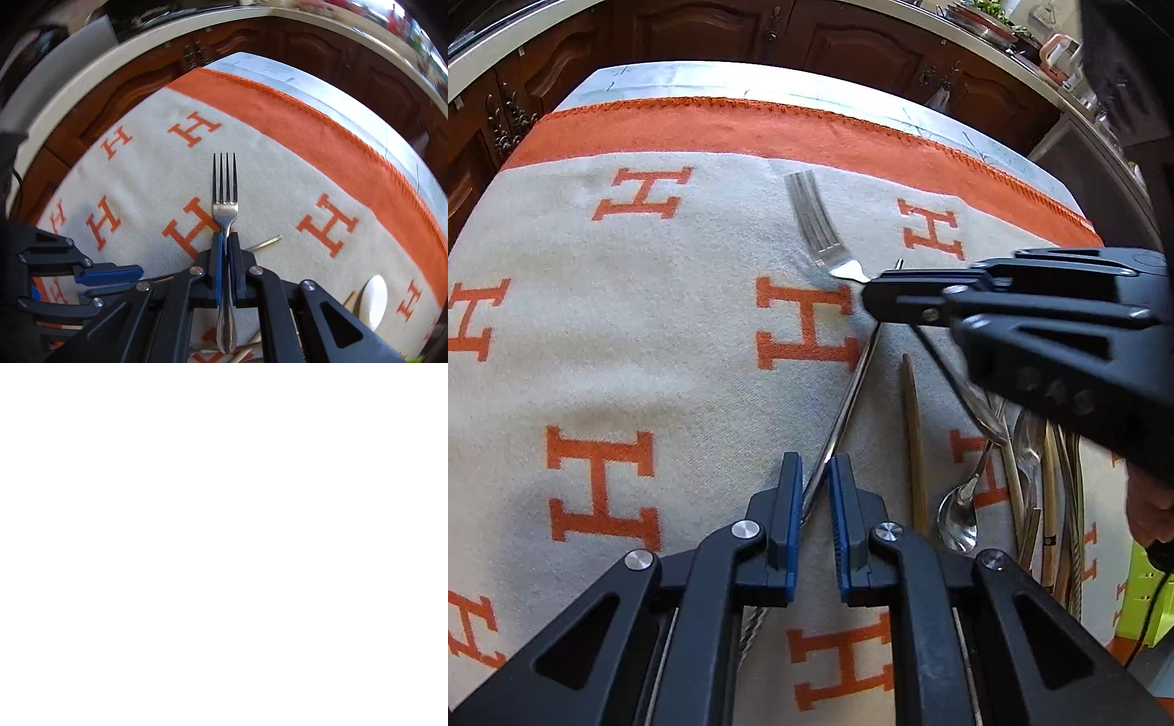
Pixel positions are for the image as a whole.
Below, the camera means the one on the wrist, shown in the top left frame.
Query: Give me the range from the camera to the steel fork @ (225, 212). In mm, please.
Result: 139 mm
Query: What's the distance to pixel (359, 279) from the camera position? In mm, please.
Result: 103 mm
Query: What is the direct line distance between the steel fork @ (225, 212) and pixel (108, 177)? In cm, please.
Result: 14.9 cm
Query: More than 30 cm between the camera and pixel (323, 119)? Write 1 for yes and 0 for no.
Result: 0
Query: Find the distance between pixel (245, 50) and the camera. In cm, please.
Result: 44.0 cm
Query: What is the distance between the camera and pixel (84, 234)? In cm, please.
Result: 14.5 cm
